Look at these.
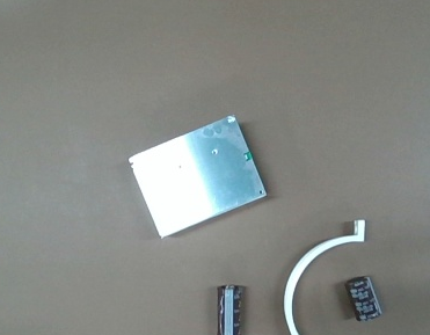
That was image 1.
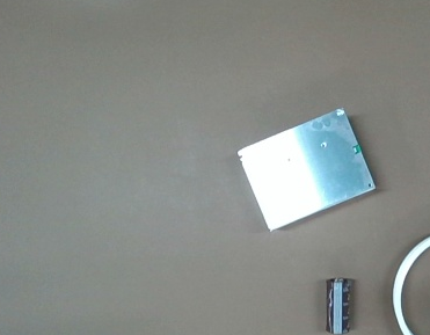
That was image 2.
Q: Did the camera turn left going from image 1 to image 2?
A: yes
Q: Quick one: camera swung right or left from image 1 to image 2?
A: left
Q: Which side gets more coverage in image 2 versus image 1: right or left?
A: left
